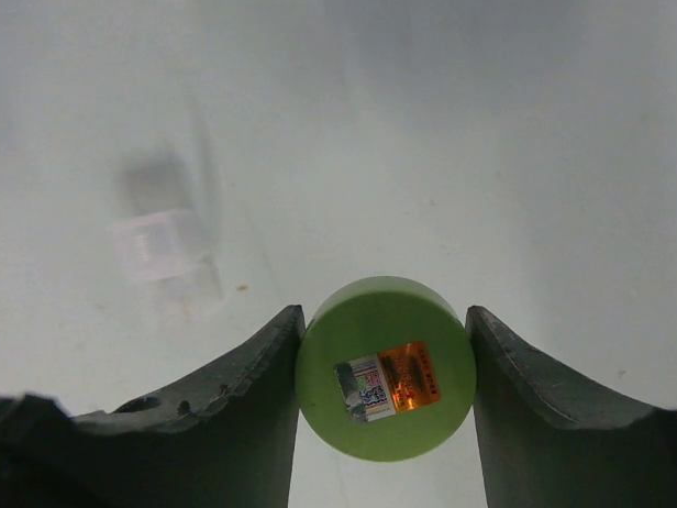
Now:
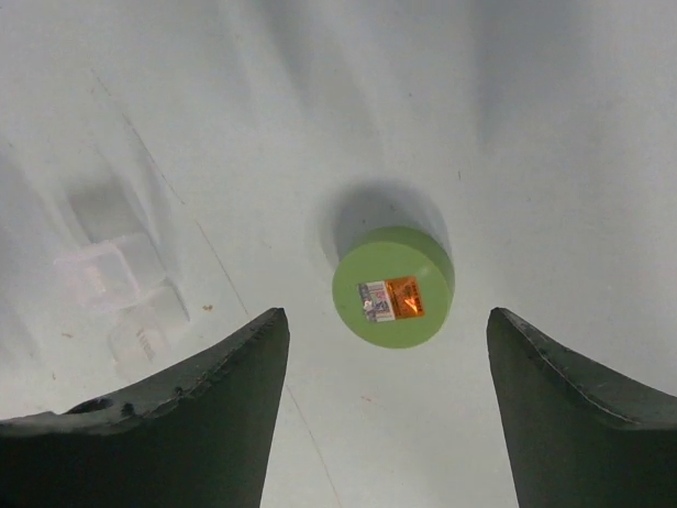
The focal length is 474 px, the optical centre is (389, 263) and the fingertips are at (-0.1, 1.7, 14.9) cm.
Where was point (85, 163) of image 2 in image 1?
[146, 139]
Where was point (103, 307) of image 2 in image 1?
[146, 274]
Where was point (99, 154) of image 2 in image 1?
[160, 132]
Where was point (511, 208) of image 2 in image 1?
[540, 210]
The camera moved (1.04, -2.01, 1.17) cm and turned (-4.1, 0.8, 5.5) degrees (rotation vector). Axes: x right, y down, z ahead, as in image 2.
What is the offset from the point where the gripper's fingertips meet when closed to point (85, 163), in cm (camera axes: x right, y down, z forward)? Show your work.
Match in image 1: (146, 139)
Lens distortion: small
With the camera's turn undone = (146, 139) rotated by (4.1, -0.8, -5.5) degrees = (120, 126)
Disparity in y = 126 - 163 = -37 px
Pixels from centre = 126 - 263 = -137 px
Depth = (focal length × move down - pixels from centre × move ahead) / disparity = (474 × (-2.01) - (-137) × 1.17) / (-37) = (-952.74 - (-160.29)) / (-37) = -792.45 / (-37) = 21.4 cm
Right of the camera ≈ -13.9 cm
Down from the camera ≈ -4.6 cm
Offset = (right, down, depth) - fingertips = (-13.9, -4.6, 21.4) - (-0.1, 1.7, 14.9) = (-13.8, -6.3, 6.5) cm
Would the fingertips close on that exact spot? no
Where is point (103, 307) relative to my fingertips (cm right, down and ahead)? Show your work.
Match in image 1: (146, 274)
Lens distortion: small
With the camera's turn undone = (146, 274) rotated by (4.1, -0.8, -5.5) degrees = (138, 264)
Disparity in y = 264 - 307 = -43 px
Pixels from centre = 264 - 263 = 1 px
Depth = (focal length × move down - pixels from centre × move ahead) / disparity = (474 × (-2.01) - 1 × 1.17) / (-43) = (-952.74 - 1.17) / (-43) = -953.91 / (-43) = 22.2 cm
Right of the camera = (x - centre x) × depth / focal length = (103 - 389) × 22.2 / 474 = -13.4 cm
Down from the camera = (y - centre y) × depth / focal length = (307 - 263) × 22.2 / 474 = 2.1 cm
Offset = (right, down, depth) - fingertips = (-13.4, 2.1, 22.2) - (-0.1, 1.7, 14.9) = (-13.3, 0.4, 7.3) cm
Would the fingertips close on that exact spot? no
